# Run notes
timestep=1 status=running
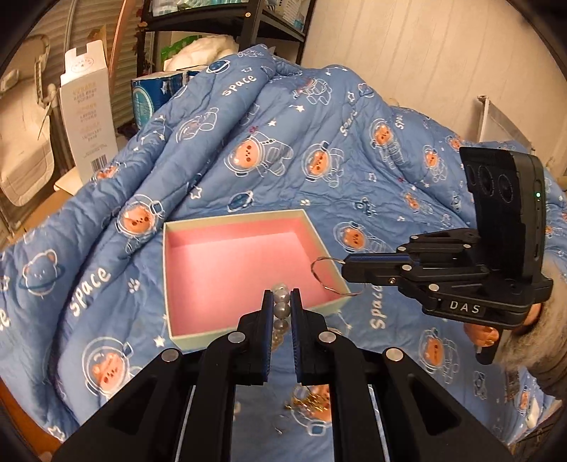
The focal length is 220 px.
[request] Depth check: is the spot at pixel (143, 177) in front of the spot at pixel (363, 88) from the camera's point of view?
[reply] yes
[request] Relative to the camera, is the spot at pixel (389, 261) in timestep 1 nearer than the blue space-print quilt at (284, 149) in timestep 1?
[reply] yes
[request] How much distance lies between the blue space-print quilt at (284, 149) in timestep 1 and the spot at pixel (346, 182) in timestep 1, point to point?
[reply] 16.8 cm
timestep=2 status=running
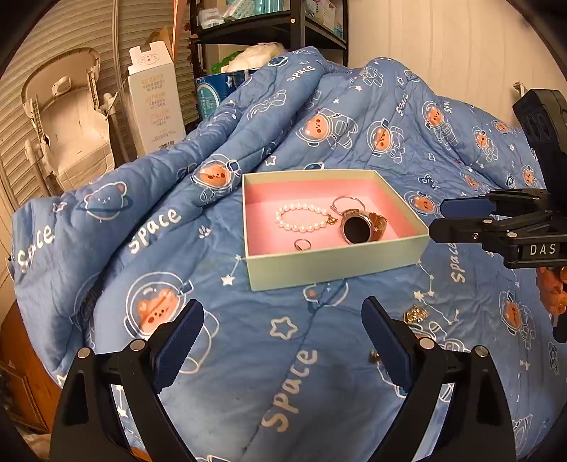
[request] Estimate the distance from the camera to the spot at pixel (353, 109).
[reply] 33.3 cm
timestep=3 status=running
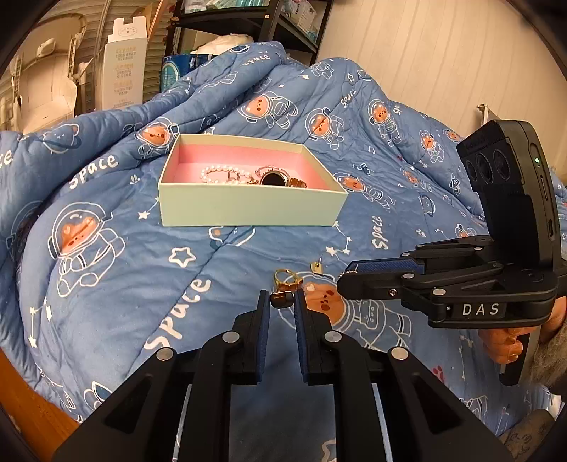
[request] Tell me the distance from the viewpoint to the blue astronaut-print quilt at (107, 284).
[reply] 12.4 cm
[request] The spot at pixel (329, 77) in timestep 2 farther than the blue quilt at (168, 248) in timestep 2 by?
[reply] 16.4 cm
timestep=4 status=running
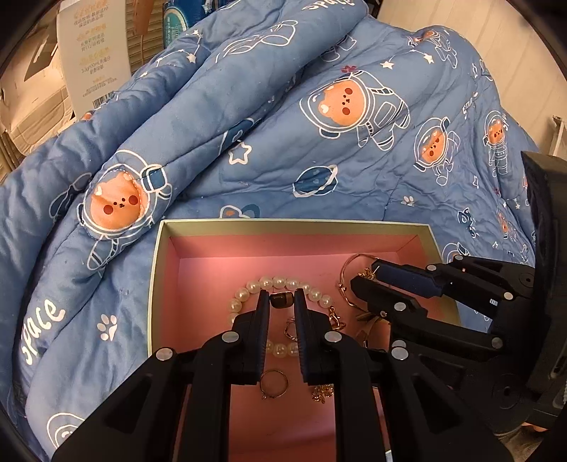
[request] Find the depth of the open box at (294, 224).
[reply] 13.0 cm
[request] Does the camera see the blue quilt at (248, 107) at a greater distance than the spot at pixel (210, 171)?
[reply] no
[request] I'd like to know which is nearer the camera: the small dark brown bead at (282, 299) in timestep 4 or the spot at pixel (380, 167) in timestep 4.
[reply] the small dark brown bead at (282, 299) in timestep 4
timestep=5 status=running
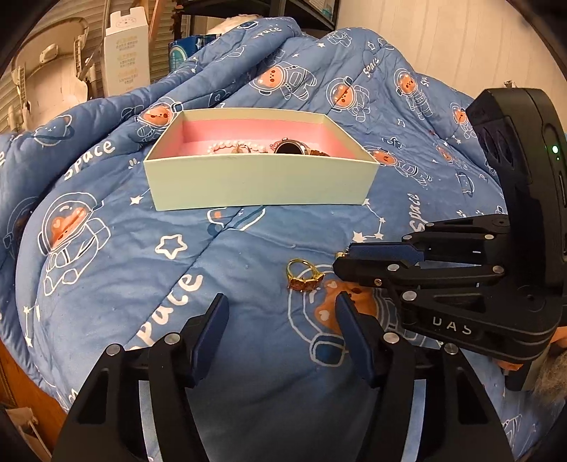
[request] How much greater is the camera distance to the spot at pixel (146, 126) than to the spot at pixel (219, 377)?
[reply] 13.3 cm
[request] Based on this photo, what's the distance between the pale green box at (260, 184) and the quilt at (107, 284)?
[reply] 13.8 cm
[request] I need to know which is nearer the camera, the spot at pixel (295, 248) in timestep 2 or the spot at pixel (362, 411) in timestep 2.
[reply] the spot at pixel (362, 411) in timestep 2
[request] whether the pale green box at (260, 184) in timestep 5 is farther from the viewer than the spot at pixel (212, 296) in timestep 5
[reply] yes
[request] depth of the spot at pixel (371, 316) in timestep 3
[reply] 17.3 cm
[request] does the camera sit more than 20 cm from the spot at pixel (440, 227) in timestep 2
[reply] no
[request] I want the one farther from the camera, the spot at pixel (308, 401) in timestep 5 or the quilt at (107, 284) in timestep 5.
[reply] the quilt at (107, 284) in timestep 5
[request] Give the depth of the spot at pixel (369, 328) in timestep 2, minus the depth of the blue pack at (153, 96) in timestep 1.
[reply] -25.2 cm
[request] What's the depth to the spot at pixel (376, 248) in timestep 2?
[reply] 19.3 cm
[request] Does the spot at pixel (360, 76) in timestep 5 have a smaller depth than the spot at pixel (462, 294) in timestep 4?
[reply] no
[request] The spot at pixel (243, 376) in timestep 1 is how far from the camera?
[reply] 6.5 cm
